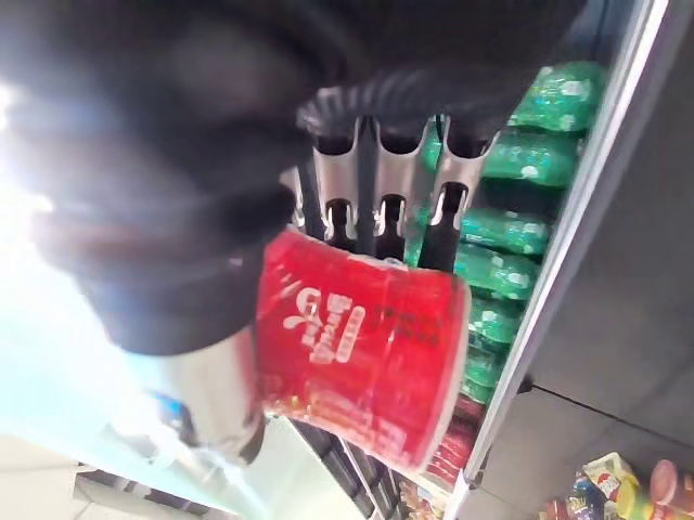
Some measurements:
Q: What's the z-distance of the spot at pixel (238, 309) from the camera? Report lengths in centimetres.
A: ~6.8 cm
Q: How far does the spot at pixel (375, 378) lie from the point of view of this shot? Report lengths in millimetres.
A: ~84 mm
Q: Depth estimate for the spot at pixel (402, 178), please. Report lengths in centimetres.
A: ~12.4 cm
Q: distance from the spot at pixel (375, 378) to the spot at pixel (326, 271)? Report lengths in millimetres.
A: ~32 mm
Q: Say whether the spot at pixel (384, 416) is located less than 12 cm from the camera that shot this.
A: Yep
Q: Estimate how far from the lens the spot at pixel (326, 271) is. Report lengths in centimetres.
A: ~9.4 cm
